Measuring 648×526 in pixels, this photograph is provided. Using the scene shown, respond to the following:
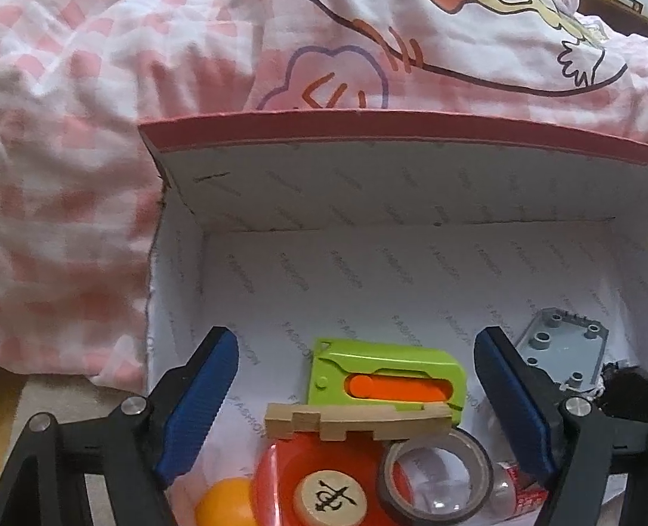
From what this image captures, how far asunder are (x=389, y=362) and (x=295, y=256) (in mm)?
72

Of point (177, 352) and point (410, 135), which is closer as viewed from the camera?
point (410, 135)

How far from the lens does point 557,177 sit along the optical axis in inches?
5.94

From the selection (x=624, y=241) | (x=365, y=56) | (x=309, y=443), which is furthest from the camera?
(x=624, y=241)

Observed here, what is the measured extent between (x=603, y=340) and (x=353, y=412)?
5.62 inches

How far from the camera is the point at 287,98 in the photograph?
166mm

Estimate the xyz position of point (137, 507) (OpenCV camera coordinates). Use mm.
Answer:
(-34, 45, 49)

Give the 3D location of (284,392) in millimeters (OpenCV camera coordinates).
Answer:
(-19, 62, 166)

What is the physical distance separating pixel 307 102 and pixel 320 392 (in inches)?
5.39

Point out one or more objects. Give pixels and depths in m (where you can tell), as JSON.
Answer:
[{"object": "red disc", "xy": [287, 518], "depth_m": 0.114}, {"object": "pink checked quilt", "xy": [49, 101]}, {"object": "tape roll", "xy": [437, 480], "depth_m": 0.149}, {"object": "orange ball", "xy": [231, 519], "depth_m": 0.113}, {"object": "box", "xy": [407, 203], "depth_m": 0.174}, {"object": "wooden block", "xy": [359, 420], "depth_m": 0.137}]

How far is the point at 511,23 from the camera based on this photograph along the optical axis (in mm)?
172

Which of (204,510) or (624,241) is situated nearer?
(204,510)

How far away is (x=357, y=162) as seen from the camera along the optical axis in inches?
5.42

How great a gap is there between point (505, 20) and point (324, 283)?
198 millimetres

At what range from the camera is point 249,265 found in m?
0.184

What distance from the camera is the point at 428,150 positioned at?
0.429 ft

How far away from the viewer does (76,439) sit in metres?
0.064

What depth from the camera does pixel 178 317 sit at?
5.87 inches
